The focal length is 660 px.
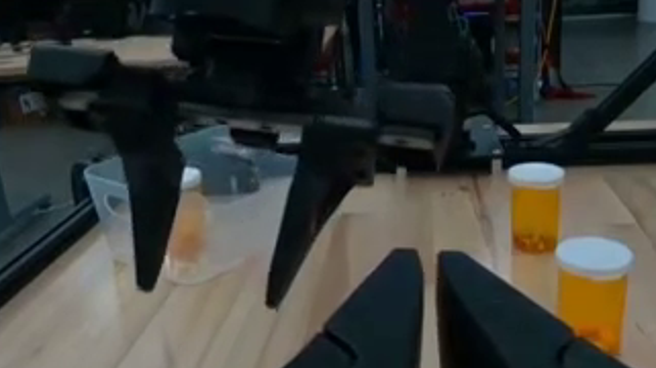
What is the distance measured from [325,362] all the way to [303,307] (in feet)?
1.429

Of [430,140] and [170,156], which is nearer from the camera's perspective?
[430,140]

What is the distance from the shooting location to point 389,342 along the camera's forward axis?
2.86 inches

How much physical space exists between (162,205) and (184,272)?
0.906 feet

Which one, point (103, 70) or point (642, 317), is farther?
point (642, 317)

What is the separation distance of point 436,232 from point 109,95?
379 mm

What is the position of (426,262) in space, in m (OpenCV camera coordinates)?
(0.082, 0.065, 0.547)

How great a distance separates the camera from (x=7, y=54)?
2.691 meters

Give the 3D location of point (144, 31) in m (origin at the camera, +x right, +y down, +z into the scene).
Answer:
(-0.930, -0.778, 3.435)

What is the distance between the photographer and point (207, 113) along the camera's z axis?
0.301m

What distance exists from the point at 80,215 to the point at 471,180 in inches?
16.02

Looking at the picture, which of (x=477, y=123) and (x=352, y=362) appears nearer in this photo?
(x=352, y=362)

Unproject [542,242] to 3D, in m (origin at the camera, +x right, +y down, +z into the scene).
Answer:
(0.181, 0.049, 0.543)

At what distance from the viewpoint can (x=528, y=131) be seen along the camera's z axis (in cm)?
82.7

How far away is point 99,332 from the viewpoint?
49.3 cm

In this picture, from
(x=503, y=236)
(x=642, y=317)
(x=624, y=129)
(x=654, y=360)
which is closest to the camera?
(x=654, y=360)

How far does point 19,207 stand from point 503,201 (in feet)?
10.204

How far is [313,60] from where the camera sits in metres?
0.292

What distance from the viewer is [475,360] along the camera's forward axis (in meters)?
0.080

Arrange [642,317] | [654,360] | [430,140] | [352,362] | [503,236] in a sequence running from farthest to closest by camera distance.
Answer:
[503,236] → [642,317] → [654,360] → [430,140] → [352,362]

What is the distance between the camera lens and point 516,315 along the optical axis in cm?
7.9

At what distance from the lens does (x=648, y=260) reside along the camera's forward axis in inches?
20.25

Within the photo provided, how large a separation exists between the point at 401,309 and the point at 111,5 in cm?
368.2
